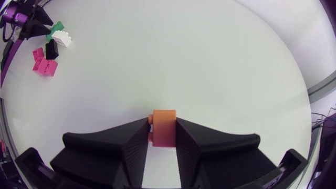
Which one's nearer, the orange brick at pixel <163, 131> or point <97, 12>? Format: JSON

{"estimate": "orange brick at pixel <163, 131>"}

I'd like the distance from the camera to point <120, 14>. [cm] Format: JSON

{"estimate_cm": 23.6}

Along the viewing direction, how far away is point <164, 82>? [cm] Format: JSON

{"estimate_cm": 18.0}

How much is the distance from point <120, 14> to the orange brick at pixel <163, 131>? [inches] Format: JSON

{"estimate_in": 10.9}

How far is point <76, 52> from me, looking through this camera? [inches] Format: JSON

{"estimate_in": 7.5}

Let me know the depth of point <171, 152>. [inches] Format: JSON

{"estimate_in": 5.7}

